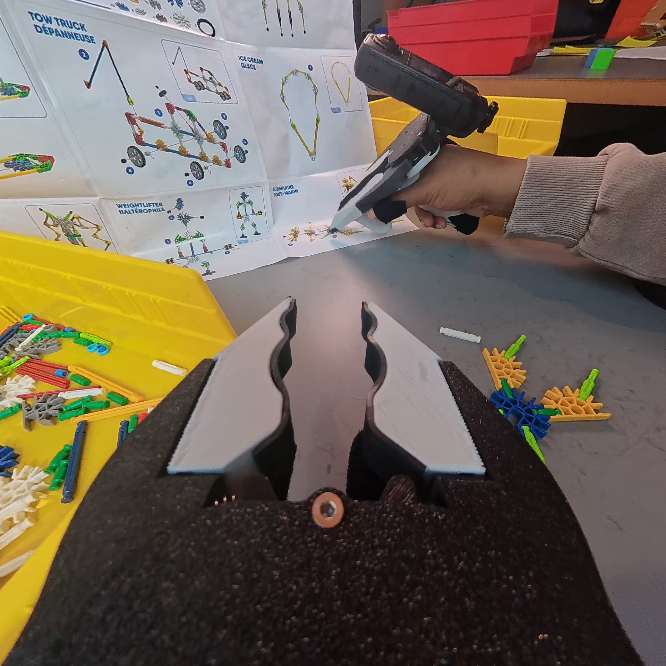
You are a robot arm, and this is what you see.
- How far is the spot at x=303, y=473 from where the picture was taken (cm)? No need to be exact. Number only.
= 18
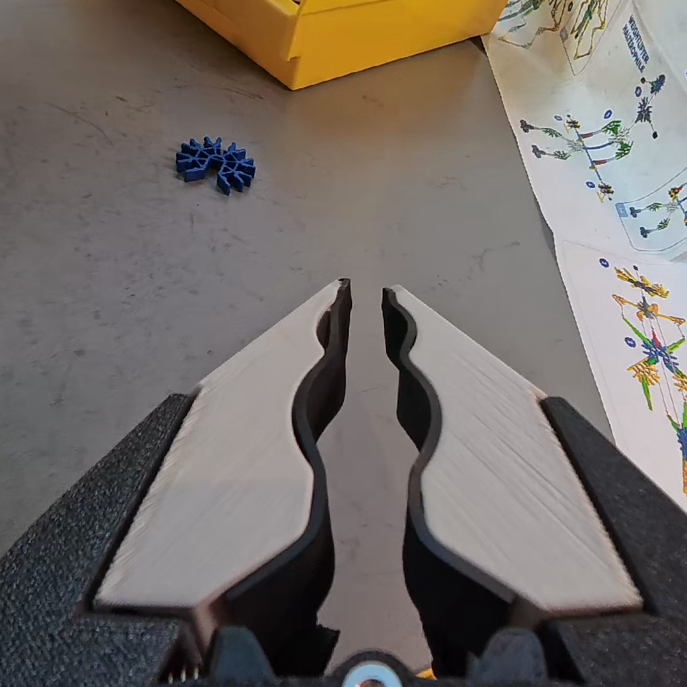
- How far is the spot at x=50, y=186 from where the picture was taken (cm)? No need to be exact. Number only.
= 24
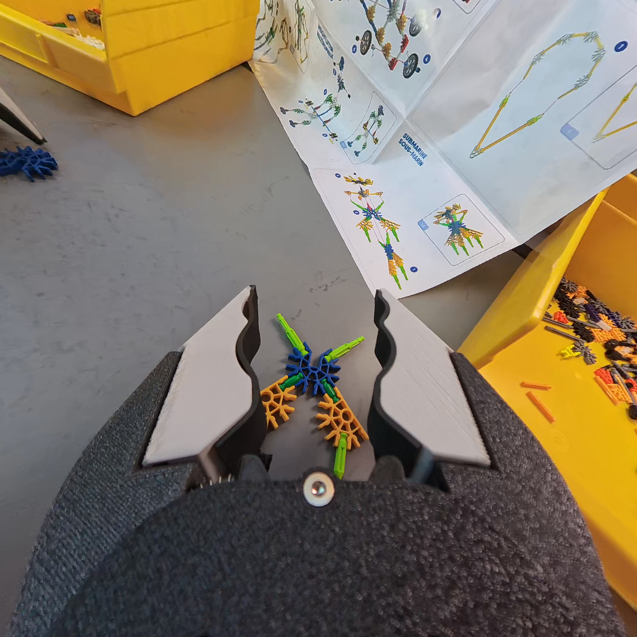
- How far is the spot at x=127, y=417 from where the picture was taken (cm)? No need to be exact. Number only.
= 7
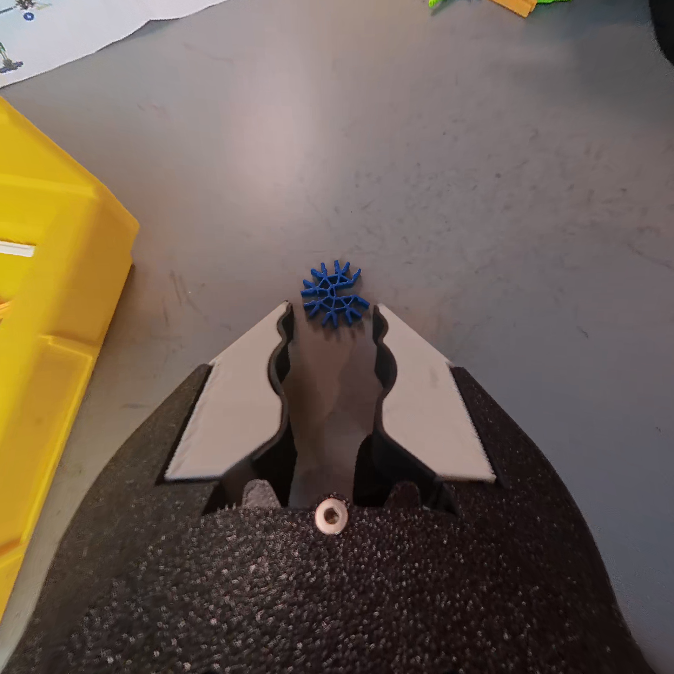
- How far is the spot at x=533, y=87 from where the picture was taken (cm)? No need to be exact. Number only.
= 19
